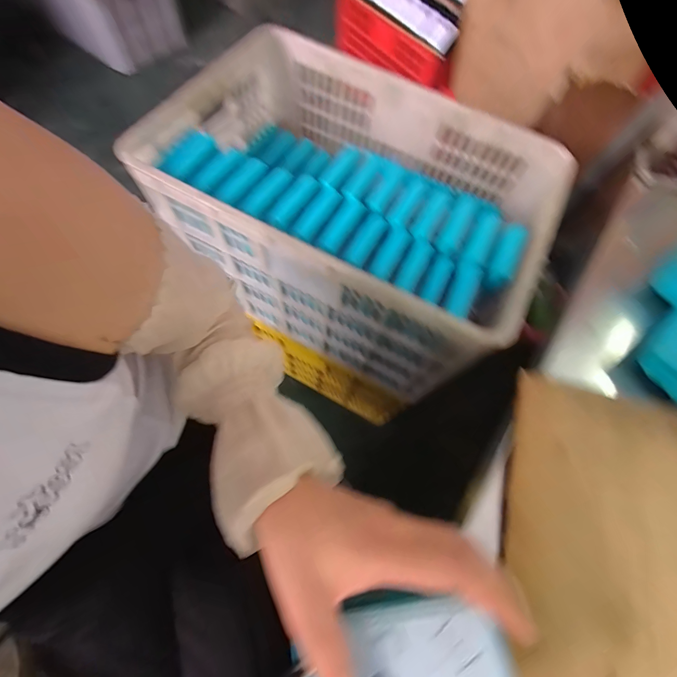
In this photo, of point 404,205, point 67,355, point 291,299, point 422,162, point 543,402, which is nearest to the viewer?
point 67,355

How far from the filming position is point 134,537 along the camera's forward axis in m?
0.358

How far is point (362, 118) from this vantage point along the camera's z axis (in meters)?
0.676

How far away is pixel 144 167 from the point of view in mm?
447

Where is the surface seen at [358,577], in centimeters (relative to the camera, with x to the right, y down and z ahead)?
(1.1, 12.7, 17.5)

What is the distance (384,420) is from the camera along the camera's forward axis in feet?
3.371

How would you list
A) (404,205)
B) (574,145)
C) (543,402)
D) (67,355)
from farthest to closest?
(574,145), (404,205), (543,402), (67,355)

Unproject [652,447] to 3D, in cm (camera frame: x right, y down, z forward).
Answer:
(29.2, 10.1, 30.1)

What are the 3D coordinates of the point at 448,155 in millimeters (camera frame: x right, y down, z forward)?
(216, -360, 635)

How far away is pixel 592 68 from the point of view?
0.893 m

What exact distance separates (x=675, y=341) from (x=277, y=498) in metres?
0.410

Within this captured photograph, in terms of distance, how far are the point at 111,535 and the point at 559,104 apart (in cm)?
142.2

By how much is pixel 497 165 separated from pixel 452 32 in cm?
104.6

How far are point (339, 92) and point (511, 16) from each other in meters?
0.719

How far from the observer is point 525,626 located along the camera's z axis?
249 mm

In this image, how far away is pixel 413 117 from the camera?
619 mm

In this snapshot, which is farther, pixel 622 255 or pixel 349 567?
pixel 622 255

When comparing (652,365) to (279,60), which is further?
(279,60)

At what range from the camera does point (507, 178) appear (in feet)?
2.009

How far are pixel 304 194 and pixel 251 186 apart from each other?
8.0 centimetres

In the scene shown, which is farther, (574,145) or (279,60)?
(574,145)

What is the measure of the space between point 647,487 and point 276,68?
2.723ft

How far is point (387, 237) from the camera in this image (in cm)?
48.2
